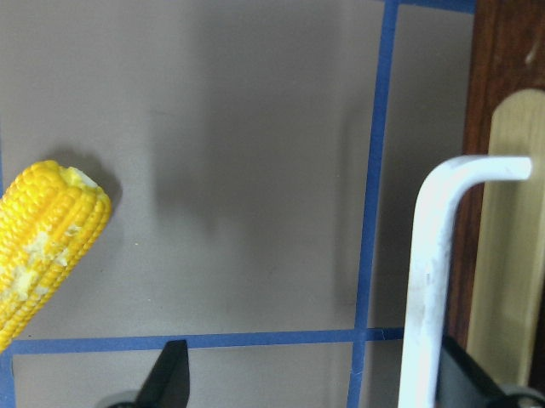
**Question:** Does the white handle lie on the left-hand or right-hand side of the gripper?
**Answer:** Right.

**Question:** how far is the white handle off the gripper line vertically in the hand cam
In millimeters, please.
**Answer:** Up 67 mm.

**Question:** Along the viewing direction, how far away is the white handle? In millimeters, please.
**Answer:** Roughly 129 mm.

